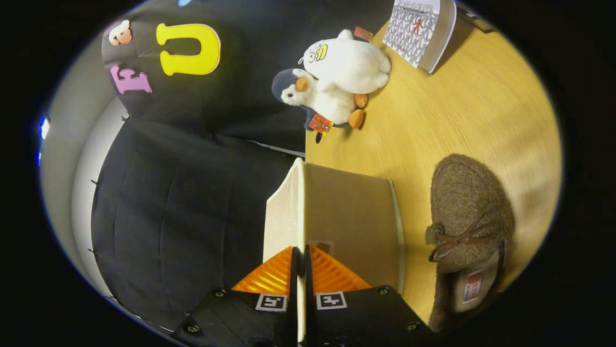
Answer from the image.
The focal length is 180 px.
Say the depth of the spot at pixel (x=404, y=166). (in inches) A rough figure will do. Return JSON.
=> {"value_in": 10}
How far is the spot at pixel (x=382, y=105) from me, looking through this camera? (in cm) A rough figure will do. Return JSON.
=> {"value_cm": 33}
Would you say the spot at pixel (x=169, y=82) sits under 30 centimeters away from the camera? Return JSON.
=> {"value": false}
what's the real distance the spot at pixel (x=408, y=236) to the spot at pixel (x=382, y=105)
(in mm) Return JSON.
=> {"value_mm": 287}
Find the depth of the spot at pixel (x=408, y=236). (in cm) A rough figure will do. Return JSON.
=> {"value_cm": 21}
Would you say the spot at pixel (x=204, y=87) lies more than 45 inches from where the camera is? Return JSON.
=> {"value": false}
